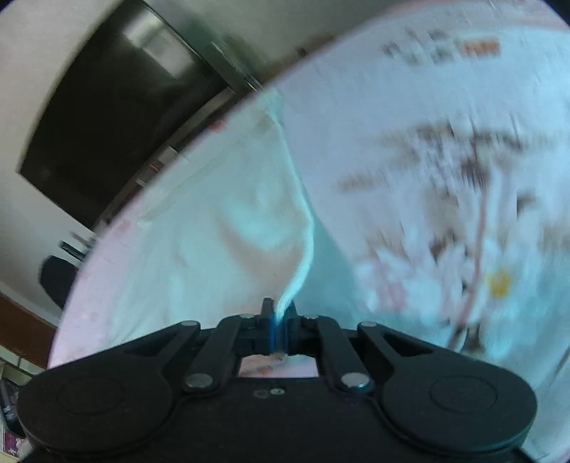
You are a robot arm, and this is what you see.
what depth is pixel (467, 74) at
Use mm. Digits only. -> 200
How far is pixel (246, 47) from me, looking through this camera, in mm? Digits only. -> 986
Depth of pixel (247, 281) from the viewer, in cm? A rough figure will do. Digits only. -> 22
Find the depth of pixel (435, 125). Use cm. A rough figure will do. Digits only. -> 20
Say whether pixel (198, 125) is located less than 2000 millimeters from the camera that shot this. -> Yes.
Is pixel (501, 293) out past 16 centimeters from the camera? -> No.
